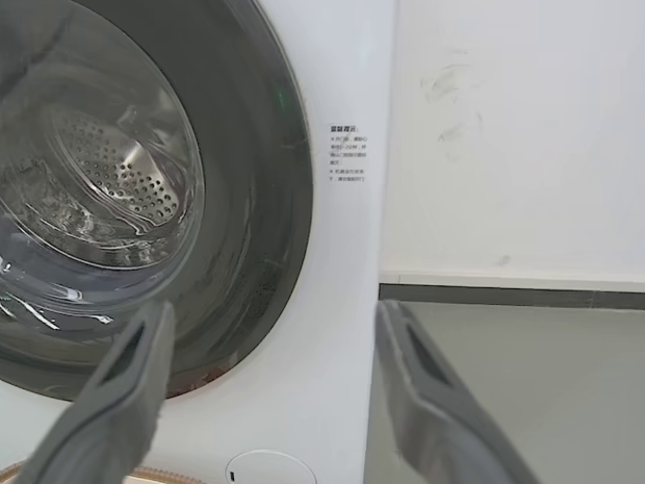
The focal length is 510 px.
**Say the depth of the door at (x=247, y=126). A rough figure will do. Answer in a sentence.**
The door at (x=247, y=126) has a depth from the camera of 39 centimetres.

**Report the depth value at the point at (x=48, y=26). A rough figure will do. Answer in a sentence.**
The point at (x=48, y=26) sits 42 centimetres from the camera.

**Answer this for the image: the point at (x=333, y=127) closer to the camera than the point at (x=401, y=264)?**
yes

